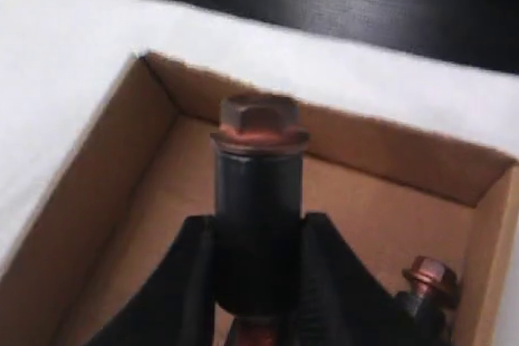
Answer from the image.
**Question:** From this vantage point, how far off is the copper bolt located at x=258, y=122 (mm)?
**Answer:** around 105 mm

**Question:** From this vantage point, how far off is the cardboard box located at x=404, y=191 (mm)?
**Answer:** around 235 mm

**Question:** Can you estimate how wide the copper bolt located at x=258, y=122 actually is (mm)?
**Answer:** around 15 mm

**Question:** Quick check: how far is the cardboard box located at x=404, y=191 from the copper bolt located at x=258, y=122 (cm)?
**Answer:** around 14.8 cm

